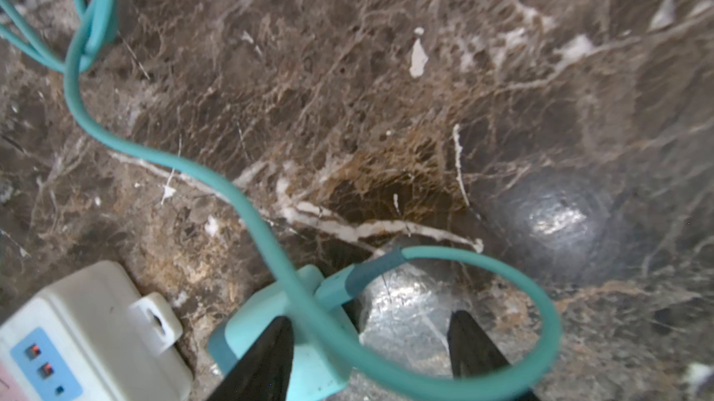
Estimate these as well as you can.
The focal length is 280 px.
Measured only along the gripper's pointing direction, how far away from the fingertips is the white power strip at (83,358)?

0.9 centimeters in the pointing direction.

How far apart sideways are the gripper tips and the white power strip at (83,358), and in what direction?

Close to 12.4 centimeters left.

